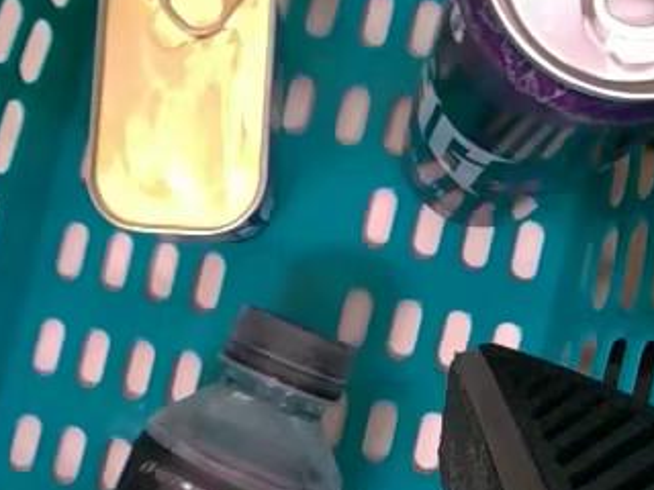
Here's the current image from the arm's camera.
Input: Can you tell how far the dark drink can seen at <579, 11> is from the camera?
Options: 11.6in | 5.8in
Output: 5.8in
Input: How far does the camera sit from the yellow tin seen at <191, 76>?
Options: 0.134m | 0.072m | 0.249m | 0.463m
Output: 0.249m
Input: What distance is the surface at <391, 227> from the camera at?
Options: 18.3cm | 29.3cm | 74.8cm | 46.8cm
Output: 29.3cm
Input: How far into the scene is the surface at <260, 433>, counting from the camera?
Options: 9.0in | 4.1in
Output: 9.0in
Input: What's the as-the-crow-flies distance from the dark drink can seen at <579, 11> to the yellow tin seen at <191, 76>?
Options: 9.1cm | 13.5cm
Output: 13.5cm
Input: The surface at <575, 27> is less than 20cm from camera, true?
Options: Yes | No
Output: Yes
